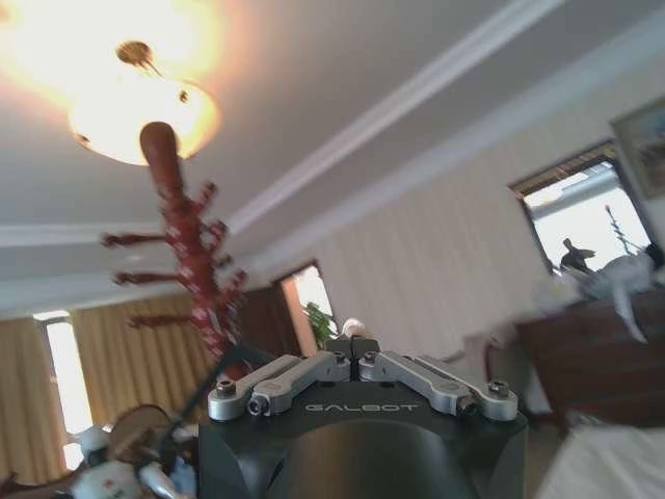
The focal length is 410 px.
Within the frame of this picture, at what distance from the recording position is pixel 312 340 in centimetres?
565.4

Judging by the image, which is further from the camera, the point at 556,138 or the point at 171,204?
the point at 556,138

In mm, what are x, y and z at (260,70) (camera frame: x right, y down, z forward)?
(-352, -955, 2126)

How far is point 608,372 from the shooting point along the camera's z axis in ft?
8.391

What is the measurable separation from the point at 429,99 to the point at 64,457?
460.9 cm

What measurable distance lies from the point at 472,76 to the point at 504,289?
1.757 meters

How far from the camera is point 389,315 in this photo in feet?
13.996

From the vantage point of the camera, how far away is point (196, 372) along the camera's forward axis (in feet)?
16.195

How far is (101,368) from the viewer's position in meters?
4.303

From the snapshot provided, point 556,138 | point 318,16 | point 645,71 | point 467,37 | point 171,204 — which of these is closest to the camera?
point 171,204

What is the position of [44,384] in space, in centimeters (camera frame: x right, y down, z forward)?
(-283.9, 132.2, 404.4)

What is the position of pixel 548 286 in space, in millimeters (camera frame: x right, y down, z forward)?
(1590, 246, 2918)

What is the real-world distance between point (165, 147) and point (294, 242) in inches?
168.83

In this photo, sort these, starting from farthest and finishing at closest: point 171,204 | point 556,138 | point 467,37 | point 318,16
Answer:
point 556,138, point 467,37, point 318,16, point 171,204

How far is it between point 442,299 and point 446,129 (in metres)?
1.545

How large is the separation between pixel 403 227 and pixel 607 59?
80.71 inches

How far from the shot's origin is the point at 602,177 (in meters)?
2.875

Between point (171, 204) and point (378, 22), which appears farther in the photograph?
point (378, 22)

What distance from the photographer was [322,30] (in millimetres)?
1986

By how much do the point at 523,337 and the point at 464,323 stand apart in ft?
2.684

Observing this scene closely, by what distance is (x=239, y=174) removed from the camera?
10.666 feet

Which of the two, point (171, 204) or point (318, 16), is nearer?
point (171, 204)

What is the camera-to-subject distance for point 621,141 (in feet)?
9.210
